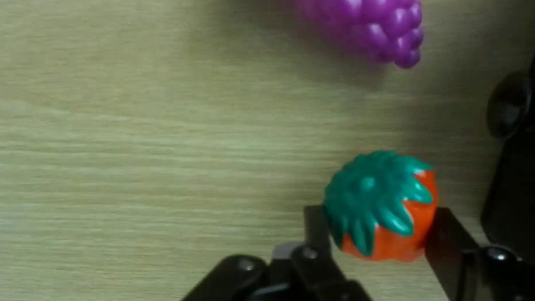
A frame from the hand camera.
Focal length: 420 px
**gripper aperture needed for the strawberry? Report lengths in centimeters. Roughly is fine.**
~4cm.

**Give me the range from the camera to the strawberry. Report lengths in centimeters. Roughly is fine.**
~15cm.

